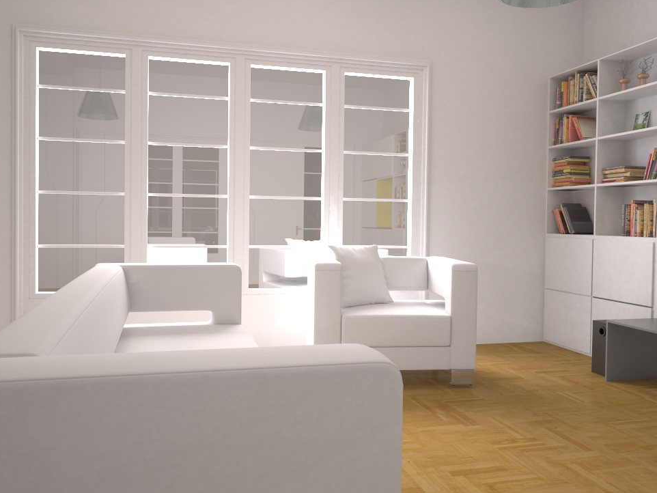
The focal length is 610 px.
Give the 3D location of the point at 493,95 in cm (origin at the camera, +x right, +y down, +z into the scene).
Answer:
(150, -138, 549)

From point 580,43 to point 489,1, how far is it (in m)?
1.02

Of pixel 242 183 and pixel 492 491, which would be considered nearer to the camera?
pixel 492 491

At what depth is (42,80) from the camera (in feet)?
14.9

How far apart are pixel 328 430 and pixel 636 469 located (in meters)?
2.28

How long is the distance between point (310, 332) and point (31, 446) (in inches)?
131

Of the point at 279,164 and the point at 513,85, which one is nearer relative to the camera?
the point at 279,164

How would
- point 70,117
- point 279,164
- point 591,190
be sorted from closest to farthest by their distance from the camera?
point 70,117, point 279,164, point 591,190

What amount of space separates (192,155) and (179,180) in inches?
9.0

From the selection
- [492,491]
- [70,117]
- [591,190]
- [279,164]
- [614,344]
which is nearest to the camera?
[492,491]

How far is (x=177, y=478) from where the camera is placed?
1025mm

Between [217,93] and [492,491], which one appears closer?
[492,491]

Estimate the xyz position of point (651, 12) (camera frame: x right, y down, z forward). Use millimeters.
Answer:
(2641, -1911, 4907)

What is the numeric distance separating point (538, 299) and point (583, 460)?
2989 millimetres

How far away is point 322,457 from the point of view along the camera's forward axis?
109 cm

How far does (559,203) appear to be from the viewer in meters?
5.70

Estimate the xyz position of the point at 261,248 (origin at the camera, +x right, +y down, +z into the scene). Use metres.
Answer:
(-0.55, 0.01, 5.04)

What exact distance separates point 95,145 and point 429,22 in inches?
118

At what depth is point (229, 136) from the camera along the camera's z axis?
4894 mm

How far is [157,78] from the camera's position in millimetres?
4761

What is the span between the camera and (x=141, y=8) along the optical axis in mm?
4662

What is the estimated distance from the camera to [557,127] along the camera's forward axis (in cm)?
560

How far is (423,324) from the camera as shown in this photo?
3.99 meters
